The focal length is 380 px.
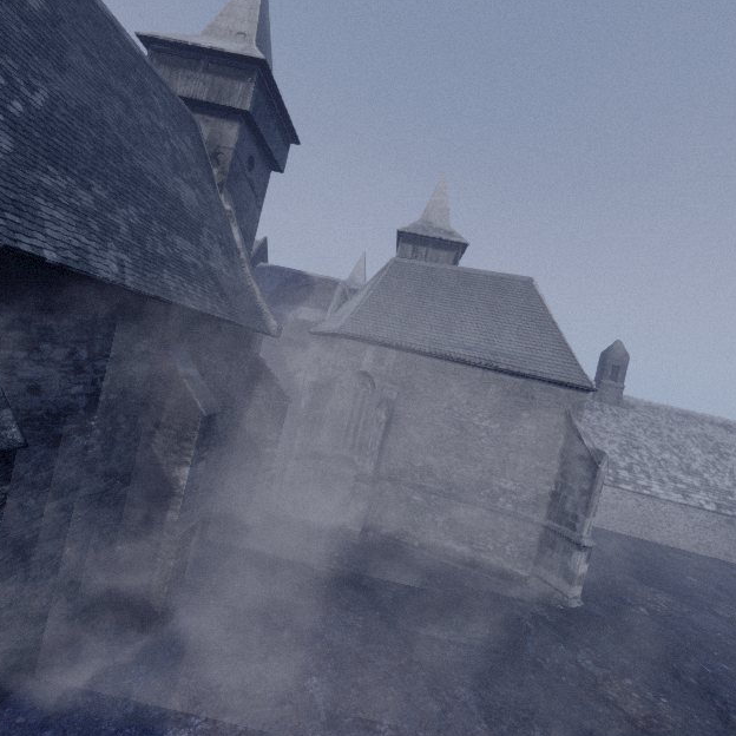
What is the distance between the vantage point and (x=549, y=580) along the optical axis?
43.0 feet

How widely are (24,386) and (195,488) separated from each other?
13.4 ft

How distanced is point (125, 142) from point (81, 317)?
4.49 metres

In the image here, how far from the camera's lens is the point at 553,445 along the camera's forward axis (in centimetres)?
1386

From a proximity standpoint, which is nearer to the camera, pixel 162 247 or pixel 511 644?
pixel 162 247

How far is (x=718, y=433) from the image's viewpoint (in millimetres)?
28304

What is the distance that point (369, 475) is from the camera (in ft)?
47.3

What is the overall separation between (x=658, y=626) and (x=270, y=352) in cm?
2058

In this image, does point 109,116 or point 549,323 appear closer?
point 109,116

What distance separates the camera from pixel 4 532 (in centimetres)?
539

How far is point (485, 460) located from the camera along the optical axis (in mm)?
14459

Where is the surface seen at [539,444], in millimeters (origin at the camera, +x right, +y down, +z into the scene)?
(6389, 2837, 13988)

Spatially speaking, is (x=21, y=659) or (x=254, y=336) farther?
(x=254, y=336)

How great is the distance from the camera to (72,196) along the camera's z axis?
5.76m

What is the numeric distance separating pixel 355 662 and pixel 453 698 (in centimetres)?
221

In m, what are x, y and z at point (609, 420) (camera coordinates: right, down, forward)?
(17.91, 3.91, 27.91)

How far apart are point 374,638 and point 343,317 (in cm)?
1225

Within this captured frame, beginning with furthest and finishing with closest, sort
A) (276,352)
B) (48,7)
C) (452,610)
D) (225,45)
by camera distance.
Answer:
(276,352), (225,45), (452,610), (48,7)

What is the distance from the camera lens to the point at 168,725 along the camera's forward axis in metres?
6.22

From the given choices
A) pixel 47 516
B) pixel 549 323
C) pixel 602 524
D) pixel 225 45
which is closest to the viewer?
pixel 47 516

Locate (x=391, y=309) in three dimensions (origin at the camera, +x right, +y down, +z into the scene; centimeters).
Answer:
(105, -262, 1701)

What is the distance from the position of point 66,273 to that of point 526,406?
544 inches

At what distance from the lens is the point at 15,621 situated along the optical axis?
19.4 ft
